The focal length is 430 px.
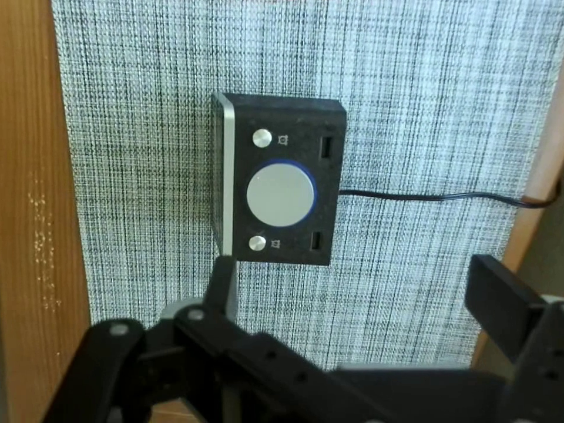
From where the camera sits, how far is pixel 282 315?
0.366 metres

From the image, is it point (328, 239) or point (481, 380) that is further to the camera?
point (328, 239)

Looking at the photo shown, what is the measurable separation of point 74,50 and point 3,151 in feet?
0.304

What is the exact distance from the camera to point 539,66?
0.301 m

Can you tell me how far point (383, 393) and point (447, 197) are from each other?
0.886 feet

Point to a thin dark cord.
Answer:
(440, 197)

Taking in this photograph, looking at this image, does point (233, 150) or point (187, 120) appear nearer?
point (233, 150)

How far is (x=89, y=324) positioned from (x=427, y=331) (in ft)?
0.957

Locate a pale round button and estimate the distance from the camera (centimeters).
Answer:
(281, 194), 26.3 centimeters

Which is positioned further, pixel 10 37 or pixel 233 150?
pixel 10 37

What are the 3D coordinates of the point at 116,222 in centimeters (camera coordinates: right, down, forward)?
(-12.7, 0.8, 32.8)

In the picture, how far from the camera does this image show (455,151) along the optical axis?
319mm

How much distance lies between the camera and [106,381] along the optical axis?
87 mm

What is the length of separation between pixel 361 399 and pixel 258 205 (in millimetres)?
196

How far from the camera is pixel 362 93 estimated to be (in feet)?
0.984

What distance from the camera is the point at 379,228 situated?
0.339 m

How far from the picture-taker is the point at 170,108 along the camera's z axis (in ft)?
0.978

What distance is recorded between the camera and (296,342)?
1.234 ft

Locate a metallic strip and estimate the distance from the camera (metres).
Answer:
[228,171], 0.254 metres

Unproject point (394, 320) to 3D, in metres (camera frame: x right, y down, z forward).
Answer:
(0.096, 0.094, 0.371)
